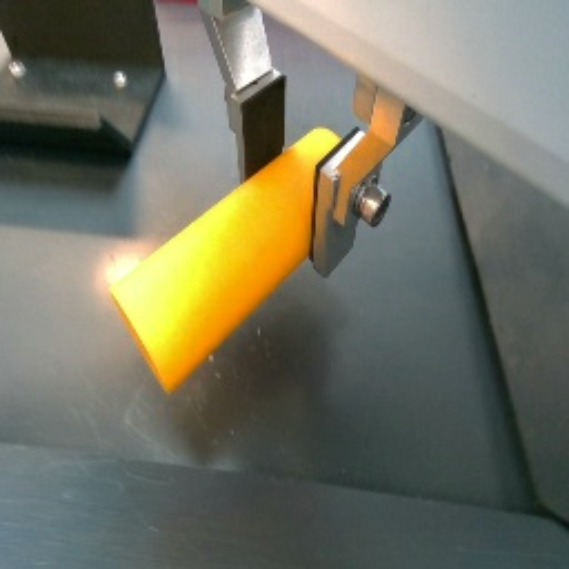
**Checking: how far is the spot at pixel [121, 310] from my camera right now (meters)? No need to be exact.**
about 0.12 m

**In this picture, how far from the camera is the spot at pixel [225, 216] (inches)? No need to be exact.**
about 5 in

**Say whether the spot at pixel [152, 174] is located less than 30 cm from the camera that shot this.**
yes

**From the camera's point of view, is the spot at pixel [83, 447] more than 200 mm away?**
no

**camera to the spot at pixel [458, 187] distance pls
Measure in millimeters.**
about 208 mm

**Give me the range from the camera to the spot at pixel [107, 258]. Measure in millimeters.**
about 184 mm

